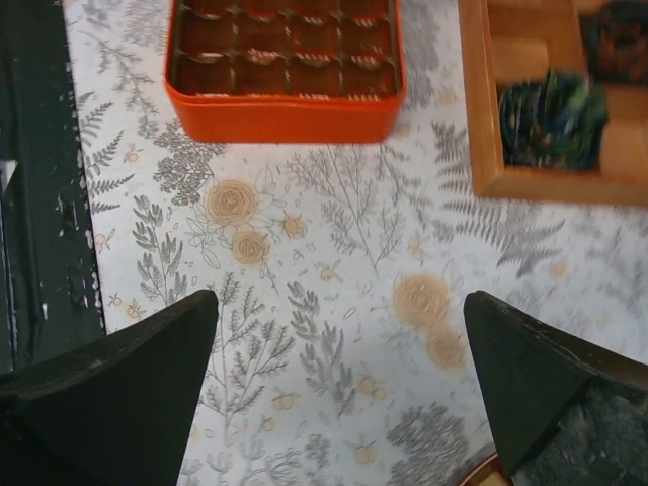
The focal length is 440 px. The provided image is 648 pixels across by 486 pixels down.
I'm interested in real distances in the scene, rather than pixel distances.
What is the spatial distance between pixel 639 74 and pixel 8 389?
45.5cm

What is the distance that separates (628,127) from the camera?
400 millimetres

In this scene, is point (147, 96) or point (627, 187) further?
point (147, 96)

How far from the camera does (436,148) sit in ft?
1.266

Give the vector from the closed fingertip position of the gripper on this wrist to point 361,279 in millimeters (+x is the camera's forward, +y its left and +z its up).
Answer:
(197, -25, -9)

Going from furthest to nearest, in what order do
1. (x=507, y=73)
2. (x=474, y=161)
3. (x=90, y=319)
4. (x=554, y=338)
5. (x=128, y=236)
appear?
1. (x=507, y=73)
2. (x=474, y=161)
3. (x=128, y=236)
4. (x=90, y=319)
5. (x=554, y=338)

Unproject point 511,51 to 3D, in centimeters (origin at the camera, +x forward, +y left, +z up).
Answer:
(41.9, -18.4, 18.7)

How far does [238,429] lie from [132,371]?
0.788 feet

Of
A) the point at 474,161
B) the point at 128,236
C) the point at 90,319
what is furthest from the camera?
the point at 474,161

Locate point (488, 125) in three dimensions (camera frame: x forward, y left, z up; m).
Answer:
(0.350, -0.134, 0.096)

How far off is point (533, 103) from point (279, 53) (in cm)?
20.4

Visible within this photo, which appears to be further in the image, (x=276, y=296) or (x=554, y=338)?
(x=276, y=296)

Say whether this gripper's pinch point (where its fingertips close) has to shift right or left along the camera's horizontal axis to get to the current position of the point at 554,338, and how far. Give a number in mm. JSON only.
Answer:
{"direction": "right", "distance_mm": 47}

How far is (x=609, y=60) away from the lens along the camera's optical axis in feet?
1.146

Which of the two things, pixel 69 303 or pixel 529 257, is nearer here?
pixel 69 303

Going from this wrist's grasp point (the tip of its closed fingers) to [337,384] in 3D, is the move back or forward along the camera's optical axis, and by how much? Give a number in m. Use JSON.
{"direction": "forward", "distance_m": 0.172}

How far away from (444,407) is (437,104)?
263mm

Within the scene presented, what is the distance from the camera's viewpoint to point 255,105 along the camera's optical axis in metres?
0.326

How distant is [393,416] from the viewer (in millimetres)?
316

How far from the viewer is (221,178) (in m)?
0.366

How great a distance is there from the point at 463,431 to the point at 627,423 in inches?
11.08

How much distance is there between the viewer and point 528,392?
98 mm

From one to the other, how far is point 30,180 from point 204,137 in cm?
13.9

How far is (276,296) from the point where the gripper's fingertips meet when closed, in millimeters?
195

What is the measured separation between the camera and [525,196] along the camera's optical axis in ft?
1.200

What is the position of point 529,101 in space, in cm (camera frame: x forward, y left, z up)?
(33.5, -16.0, 11.0)

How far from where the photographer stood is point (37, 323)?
1.055 feet
